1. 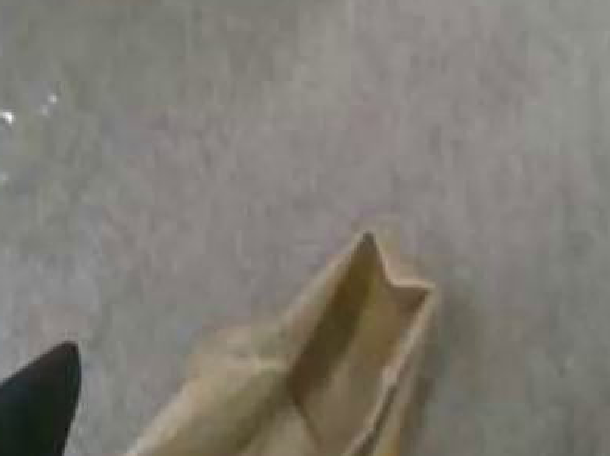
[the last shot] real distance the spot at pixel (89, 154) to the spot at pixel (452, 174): 13.4 cm
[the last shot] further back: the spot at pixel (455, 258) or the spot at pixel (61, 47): the spot at pixel (61, 47)
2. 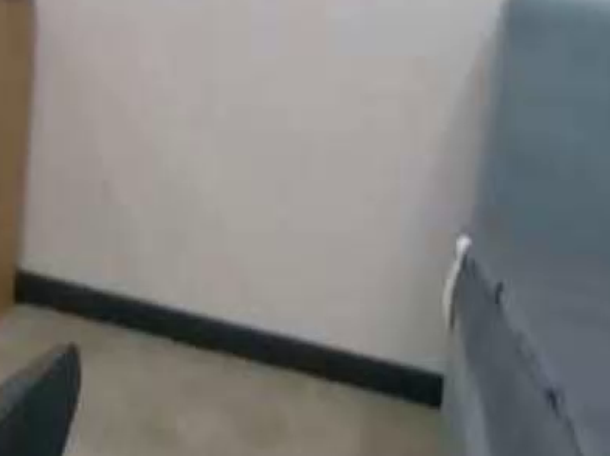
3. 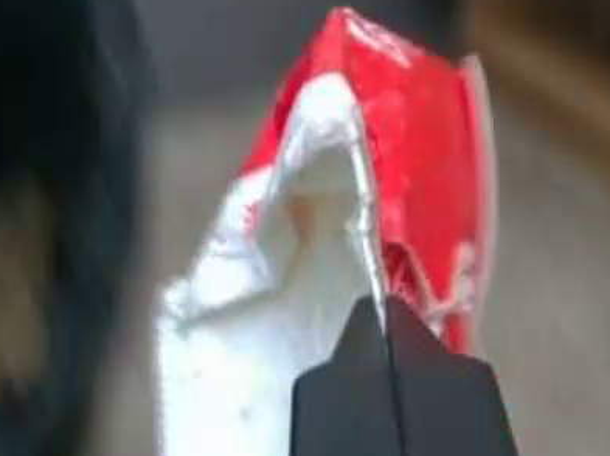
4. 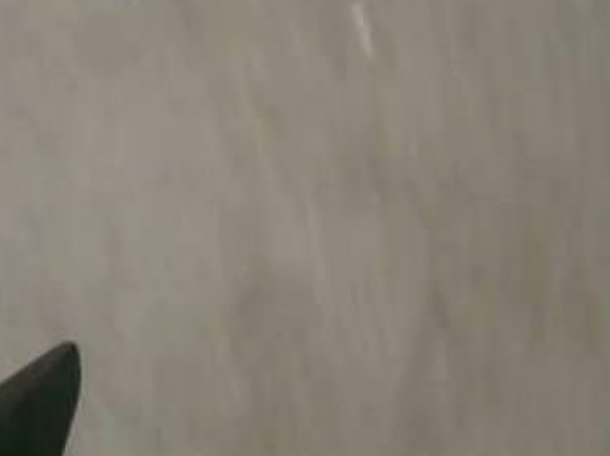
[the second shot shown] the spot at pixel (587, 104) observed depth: 116.3 cm
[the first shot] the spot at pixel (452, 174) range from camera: 26.0 cm
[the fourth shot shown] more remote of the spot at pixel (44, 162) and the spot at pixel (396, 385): the spot at pixel (44, 162)
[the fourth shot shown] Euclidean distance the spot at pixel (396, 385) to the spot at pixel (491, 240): 6.9 cm
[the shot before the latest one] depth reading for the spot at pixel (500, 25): 119.2 cm
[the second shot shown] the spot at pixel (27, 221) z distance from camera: 146.6 cm
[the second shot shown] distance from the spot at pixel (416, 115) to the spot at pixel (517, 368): 81.6 cm
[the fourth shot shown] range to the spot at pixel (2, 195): 40.5 cm
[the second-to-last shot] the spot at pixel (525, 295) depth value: 81.0 cm
